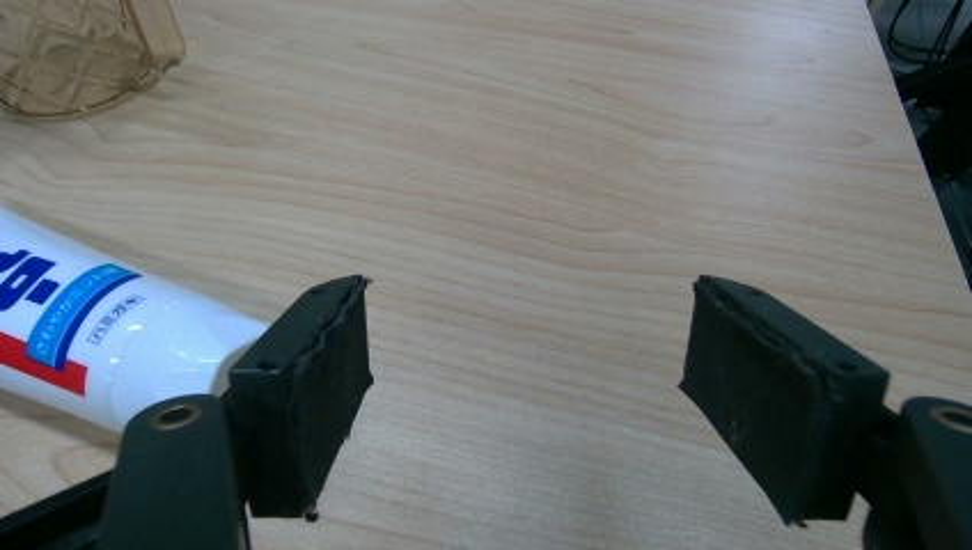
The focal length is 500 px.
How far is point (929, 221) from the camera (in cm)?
19.9
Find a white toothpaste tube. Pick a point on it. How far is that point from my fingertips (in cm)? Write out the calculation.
Where the fingertips would meet: pixel (524, 303), depth ≈ 11.2 cm
White toothpaste tube: pixel (120, 340), depth ≈ 11.8 cm
Forward = object depth - fingertip depth = 11.8 - 11.2 = 0.6 cm
Right of the fingertips ≈ -9.6 cm
Down from the fingertips ≈ 0.9 cm
Straight-line distance = √(forward² + right² + down²) = √(0.6² + (-9.6)² + 0.9²) = 9.7 cm
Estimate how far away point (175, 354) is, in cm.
11.6
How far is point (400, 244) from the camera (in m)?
0.186
